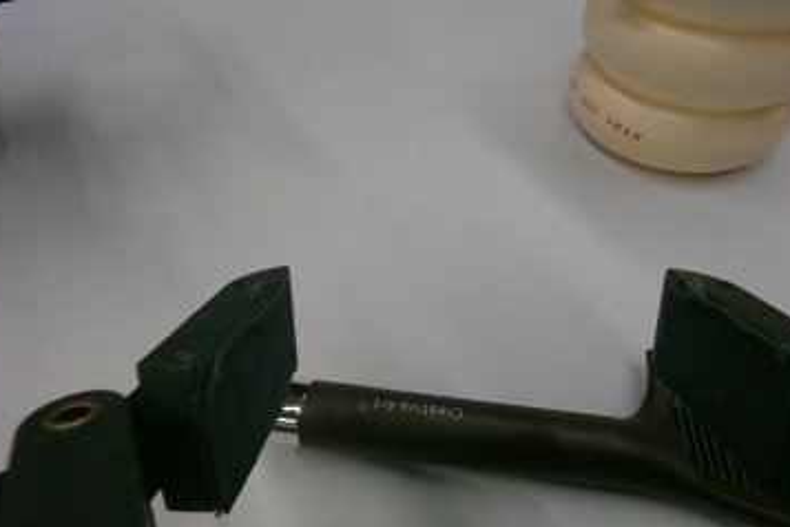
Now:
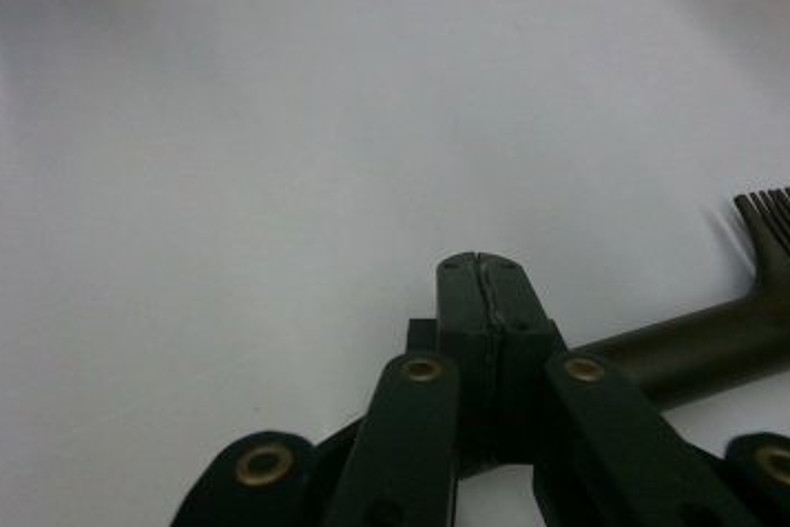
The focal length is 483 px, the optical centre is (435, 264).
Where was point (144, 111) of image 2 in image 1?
[111, 302]
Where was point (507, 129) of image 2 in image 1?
[413, 295]
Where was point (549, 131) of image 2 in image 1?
[447, 294]
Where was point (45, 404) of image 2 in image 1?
out of view
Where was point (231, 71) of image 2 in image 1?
[188, 264]
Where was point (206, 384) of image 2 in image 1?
out of view
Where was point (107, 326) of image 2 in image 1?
hidden
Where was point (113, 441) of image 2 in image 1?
out of view
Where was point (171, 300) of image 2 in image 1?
hidden
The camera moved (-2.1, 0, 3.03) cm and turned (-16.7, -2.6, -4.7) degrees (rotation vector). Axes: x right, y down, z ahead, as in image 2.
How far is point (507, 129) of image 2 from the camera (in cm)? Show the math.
In image 1: (413, 295)
Lens distortion: small
Without the rotation = (413, 295) rotated by (16.7, 2.6, 4.7) degrees = (438, 151)
Shift in x = 438 - 507 = -69 px
Pixels from centre = 438 - 435 = 3 px
Depth = (focal length * move right - pixels from centre * move ahead) / shift = (483 * (-2.1) - 3 * 3.03) / (-69) = (-1014.3 - 9.09) / (-69) = -1023.39 / (-69) = 14.8 cm
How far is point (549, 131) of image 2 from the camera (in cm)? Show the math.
In image 1: (447, 294)
Lens distortion: small
Without the rotation = (447, 294) rotated by (16.7, 2.6, 4.7) degrees = (473, 153)
Shift in x = 473 - 549 = -76 px
Pixels from centre = 473 - 435 = 38 px
Depth = (focal length * move right - pixels from centre * move ahead) / shift = (483 * (-2.1) - 38 * 3.03) / (-76) = (-1014.3 - 115.14) / (-76) = -1129.44 / (-76) = 14.9 cm
